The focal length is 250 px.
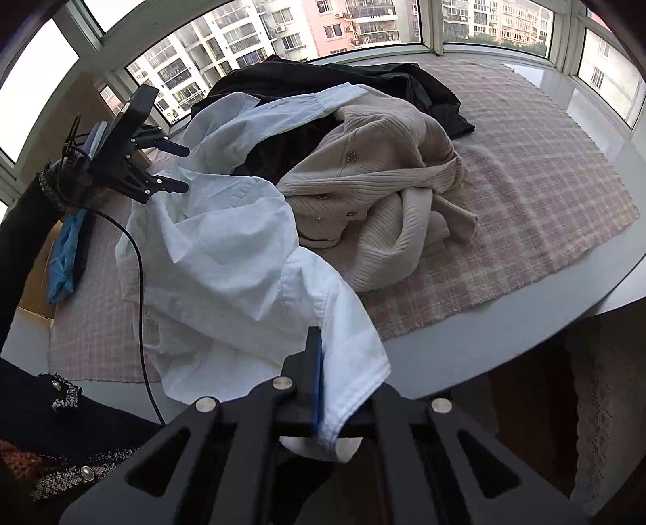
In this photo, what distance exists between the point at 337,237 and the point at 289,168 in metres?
0.115

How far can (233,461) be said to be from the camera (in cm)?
4.6

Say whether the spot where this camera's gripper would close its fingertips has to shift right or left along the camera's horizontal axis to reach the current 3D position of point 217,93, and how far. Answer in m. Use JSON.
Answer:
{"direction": "left", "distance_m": 0.229}

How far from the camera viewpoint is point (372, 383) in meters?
0.082

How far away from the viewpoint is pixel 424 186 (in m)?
0.252

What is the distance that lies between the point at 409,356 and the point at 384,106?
0.955ft

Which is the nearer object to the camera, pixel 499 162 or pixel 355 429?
pixel 355 429

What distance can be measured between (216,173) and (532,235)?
0.466 m

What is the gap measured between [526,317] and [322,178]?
283 mm

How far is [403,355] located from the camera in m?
0.243

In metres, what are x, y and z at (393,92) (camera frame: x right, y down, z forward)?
(0.118, -0.303, 0.334)

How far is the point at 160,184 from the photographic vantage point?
24.0cm

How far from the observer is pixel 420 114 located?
0.238m

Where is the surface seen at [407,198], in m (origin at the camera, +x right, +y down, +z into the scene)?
(0.085, -0.072, 0.236)

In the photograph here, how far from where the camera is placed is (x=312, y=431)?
70mm

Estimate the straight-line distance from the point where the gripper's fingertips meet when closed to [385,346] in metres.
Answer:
0.146

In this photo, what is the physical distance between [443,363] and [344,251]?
16.8 centimetres

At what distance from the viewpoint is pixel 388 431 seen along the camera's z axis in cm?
5.9

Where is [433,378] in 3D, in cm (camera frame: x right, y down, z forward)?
(11.5, 11.5, 22.5)

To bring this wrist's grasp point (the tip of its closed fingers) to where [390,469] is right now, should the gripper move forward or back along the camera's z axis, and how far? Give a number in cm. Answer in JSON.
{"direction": "back", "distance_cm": 8.5}

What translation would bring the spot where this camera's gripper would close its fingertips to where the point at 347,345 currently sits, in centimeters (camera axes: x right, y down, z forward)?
(0.9, -0.5, -3.0)

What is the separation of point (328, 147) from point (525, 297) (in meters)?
0.288

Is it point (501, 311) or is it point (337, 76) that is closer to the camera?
point (501, 311)

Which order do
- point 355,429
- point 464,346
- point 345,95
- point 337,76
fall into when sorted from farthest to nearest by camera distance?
point 337,76, point 345,95, point 464,346, point 355,429

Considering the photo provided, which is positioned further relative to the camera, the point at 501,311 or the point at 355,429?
the point at 501,311

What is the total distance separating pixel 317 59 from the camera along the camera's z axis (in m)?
0.527

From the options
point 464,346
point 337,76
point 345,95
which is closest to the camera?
point 464,346
